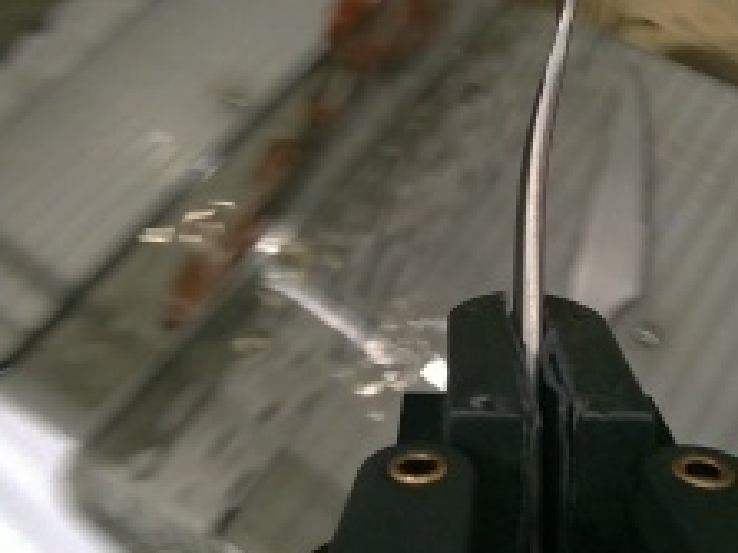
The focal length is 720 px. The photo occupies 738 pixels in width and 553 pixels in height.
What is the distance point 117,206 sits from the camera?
274 millimetres

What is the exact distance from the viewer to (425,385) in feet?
0.72

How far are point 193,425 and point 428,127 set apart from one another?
134 mm

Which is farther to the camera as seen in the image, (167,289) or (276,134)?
(276,134)

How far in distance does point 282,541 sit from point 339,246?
0.320ft

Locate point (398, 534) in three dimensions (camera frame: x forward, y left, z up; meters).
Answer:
(0.060, -0.003, -0.022)

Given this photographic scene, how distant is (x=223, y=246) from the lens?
257mm

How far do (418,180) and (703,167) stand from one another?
0.336ft

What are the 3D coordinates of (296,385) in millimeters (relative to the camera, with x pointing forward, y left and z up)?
(228, 22, -34)

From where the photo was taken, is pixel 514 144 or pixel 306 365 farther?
pixel 514 144

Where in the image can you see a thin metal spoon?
(537, 150)

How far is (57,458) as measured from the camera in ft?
0.75

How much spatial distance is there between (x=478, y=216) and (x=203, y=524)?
131 mm

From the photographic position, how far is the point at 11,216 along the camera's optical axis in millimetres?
279

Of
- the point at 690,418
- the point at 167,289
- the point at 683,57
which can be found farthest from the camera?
the point at 683,57

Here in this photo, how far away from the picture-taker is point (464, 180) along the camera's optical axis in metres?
0.26

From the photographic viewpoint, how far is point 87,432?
0.23m

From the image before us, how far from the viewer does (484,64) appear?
0.28m
